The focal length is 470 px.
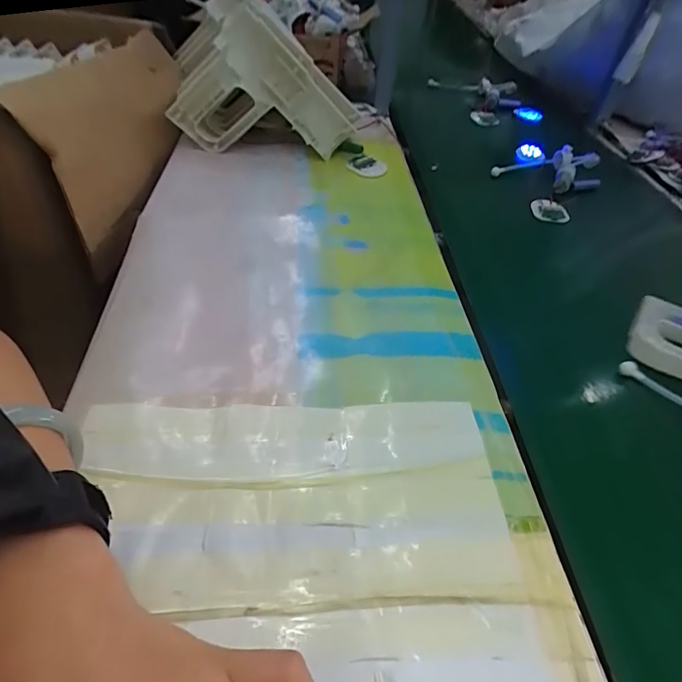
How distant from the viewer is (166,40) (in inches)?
45.73

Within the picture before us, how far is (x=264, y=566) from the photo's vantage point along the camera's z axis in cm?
28.4

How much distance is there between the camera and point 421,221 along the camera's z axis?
54.6 centimetres

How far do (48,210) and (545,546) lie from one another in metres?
0.57

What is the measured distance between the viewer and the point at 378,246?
545mm

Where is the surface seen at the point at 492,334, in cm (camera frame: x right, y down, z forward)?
(46.9, -2.1, 144.7)

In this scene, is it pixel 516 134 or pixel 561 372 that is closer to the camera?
pixel 516 134

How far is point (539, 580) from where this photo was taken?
0.29 m

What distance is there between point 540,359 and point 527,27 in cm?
87.8

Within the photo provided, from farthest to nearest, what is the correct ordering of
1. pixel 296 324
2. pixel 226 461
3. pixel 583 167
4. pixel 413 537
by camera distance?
pixel 583 167 → pixel 296 324 → pixel 226 461 → pixel 413 537

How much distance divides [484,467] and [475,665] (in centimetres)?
12.3

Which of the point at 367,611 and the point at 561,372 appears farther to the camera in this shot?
the point at 561,372

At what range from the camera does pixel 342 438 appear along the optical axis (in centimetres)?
34.8

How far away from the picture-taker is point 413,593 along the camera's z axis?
27.8cm

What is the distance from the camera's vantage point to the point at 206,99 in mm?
600

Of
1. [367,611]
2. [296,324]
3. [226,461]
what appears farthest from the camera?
[296,324]

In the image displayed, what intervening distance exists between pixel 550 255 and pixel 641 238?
20.4 cm

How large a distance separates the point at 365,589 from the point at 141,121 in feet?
1.79

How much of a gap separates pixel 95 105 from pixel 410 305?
1.384ft

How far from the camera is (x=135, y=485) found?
311 mm

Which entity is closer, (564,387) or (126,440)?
(126,440)

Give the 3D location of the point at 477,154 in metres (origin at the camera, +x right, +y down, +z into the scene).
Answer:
(0.276, -0.374, 0.940)

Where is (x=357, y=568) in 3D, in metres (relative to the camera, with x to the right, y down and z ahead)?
(0.010, 0.140, 0.286)
